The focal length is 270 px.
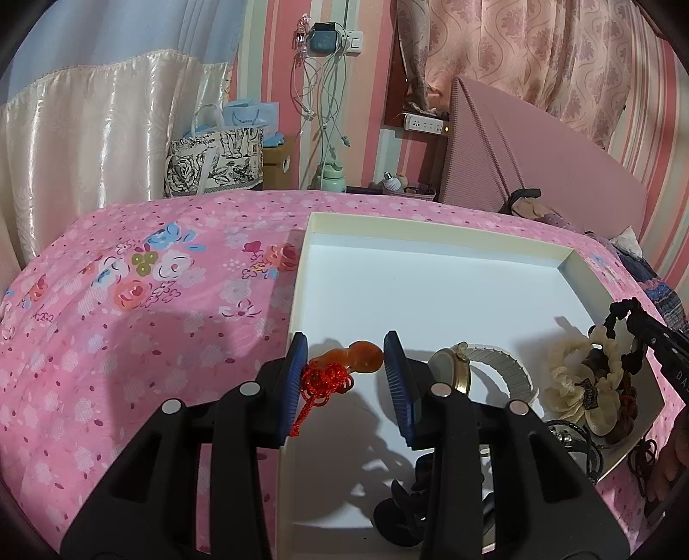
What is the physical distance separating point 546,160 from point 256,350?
4.177 feet

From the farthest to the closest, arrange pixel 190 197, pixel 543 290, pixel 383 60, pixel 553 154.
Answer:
pixel 553 154
pixel 383 60
pixel 190 197
pixel 543 290

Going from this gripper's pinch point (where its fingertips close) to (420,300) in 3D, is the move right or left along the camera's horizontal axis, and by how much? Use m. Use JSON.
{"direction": "right", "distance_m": 0.059}

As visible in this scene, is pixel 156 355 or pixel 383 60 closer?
pixel 156 355

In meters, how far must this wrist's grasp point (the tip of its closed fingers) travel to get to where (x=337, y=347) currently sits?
0.034

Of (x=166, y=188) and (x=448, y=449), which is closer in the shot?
(x=448, y=449)

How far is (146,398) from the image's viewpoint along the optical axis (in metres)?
0.112

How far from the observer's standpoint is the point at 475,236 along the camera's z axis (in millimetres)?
241

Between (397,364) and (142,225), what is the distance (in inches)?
11.85

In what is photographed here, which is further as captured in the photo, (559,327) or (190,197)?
(190,197)

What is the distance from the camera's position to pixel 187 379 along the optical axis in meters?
0.129

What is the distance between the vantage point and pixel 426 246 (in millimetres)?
244

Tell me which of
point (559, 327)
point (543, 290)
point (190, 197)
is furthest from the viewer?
point (190, 197)

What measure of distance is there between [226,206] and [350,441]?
267 mm

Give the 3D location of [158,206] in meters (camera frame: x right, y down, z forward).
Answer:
(-0.241, -0.088, 0.278)

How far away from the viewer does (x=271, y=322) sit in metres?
0.173

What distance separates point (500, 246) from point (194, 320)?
28.9cm

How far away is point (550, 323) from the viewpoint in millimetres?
193

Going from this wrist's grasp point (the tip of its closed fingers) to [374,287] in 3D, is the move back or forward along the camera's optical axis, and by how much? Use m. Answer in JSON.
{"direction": "forward", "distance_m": 0.078}

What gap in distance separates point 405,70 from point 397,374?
98.0 centimetres

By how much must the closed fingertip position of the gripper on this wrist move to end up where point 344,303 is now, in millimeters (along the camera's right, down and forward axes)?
(0, -14, 61)

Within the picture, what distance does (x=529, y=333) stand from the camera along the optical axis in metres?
0.183

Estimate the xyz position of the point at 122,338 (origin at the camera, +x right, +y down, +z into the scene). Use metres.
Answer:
(-0.156, 0.045, 0.135)

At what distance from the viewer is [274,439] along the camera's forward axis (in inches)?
2.41

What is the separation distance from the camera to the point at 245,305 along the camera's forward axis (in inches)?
7.10

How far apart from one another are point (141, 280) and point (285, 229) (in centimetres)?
14.6

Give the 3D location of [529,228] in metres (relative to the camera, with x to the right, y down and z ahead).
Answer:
(0.279, -0.069, 0.328)
